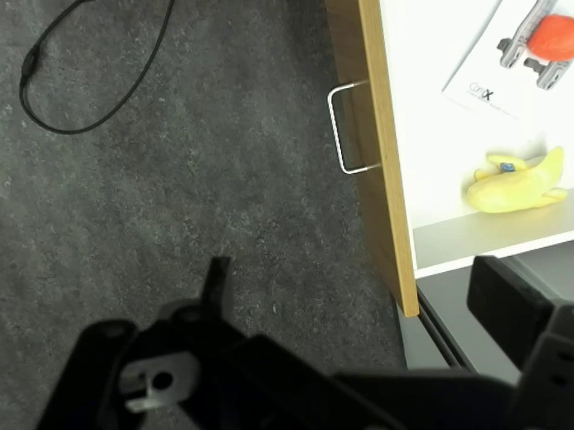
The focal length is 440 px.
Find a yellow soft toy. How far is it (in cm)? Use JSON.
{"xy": [517, 186], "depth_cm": 56.0}
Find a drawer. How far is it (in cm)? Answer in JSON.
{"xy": [388, 159], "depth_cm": 44.6}
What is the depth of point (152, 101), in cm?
128.9
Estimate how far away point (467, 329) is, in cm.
92.3
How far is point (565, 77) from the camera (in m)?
0.546
